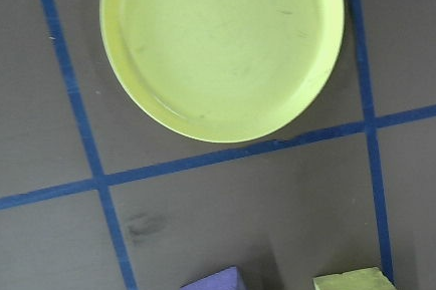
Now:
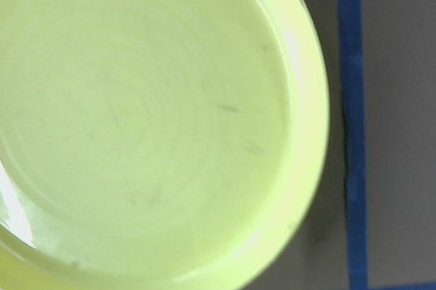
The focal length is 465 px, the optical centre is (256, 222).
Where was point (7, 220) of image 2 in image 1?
[165, 91]
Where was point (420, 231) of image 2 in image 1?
[400, 80]
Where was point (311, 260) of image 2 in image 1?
[338, 104]
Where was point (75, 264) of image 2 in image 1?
[203, 115]
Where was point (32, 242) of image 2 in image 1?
[180, 104]
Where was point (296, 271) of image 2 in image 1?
[330, 113]
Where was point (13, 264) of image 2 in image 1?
[171, 114]
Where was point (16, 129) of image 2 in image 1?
[170, 35]
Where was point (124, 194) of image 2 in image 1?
[230, 69]
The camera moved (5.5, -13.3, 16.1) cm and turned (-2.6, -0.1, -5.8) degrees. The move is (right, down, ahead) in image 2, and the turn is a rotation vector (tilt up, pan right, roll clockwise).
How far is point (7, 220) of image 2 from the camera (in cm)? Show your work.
Same point in image 1: (165, 91)
Lens distortion: small
With the camera's turn undone = (165, 91) rotated by (2.6, 0.1, 5.8) degrees = (180, 59)
Shift in x = 180 − 7 = 173 px
Pixels from centre = 180 − 256 = -76 px
Depth = (focal length × move right − pixels from centre × move ahead) ÷ shift = (465 × 5.5 − (-76) × 16.1) ÷ 173 = (2557.5 − (-1223.6)) ÷ 173 = 3781.1 ÷ 173 = 21.9 cm
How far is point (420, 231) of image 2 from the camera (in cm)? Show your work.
Same point in image 1: (400, 80)
Lens distortion: small
With the camera's turn undone = (400, 80) rotated by (2.6, 0.1, 5.8) degrees = (418, 72)
Shift in y = 72 − 231 = -159 px
Pixels from centre = 72 − 222 = -150 px
Depth = (focal length × move down − pixels from centre × move ahead) ÷ shift = (465 × (-13.3) − (-150) × 16.1) ÷ (-159) = (-6184.5 − (-2415)) ÷ (-159) = -3769.5 ÷ (-159) = 23.7 cm
